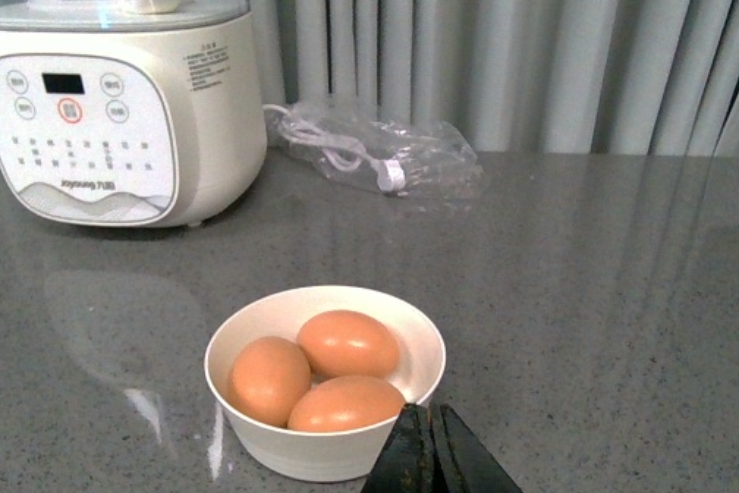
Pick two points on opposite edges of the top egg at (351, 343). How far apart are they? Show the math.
Physical span: about 5.4 cm
Opposite edges: (298, 343), (398, 343)
Span in pixels = 398 - 298 = 100 px
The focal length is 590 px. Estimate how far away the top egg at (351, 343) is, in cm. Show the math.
Depth = focal length * physical span / span in pixels = 590 * 5.4 / 100 = 31.9 cm
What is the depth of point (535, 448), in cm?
29.9
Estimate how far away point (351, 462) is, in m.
0.264
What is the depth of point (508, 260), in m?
0.477
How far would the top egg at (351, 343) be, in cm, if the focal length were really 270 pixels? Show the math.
Depth = focal length * physical span / span in pixels = 270 * 5.4 / 100 = 14.6 cm
